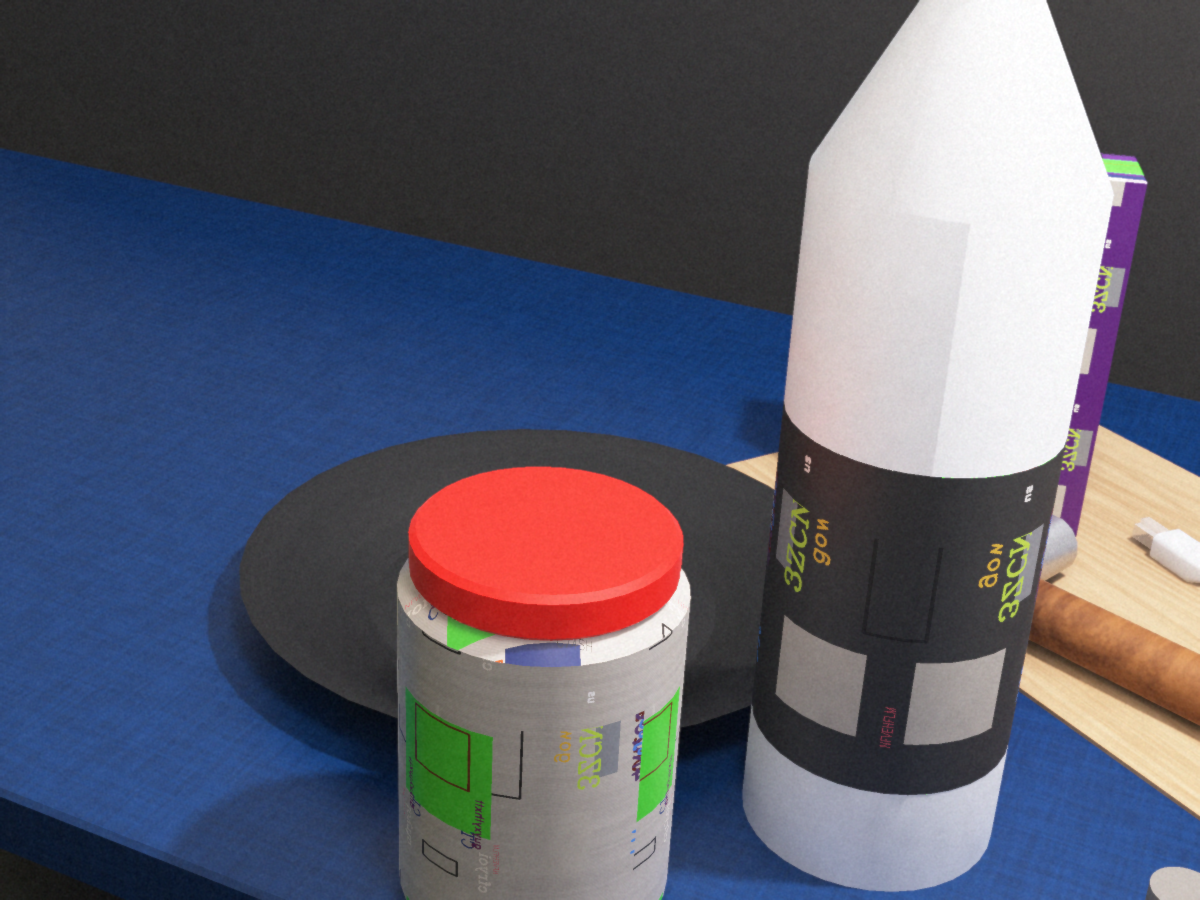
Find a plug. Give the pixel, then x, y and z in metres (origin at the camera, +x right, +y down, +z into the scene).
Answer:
[1170,548], at (0.256, 0.044, 0.749)

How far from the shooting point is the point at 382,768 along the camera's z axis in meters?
0.60

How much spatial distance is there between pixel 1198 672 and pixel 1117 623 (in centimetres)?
3.8

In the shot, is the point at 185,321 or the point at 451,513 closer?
the point at 451,513

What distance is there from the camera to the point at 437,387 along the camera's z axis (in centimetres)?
89.8

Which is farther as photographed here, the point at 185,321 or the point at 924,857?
the point at 185,321

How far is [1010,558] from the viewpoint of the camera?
0.51 m

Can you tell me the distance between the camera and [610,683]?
46.9 cm

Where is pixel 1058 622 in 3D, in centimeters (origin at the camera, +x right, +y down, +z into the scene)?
(18.5, 7.0, 67.2)

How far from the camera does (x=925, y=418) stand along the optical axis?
47.8 centimetres

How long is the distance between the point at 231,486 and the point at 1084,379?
39.5 cm

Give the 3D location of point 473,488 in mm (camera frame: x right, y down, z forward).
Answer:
(-39, 12, 511)

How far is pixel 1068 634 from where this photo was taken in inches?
26.32

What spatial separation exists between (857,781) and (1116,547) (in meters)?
0.29

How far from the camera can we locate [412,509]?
2.475 feet

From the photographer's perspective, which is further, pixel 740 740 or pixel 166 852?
pixel 740 740

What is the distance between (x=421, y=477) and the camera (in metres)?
0.77

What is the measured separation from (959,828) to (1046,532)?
106mm
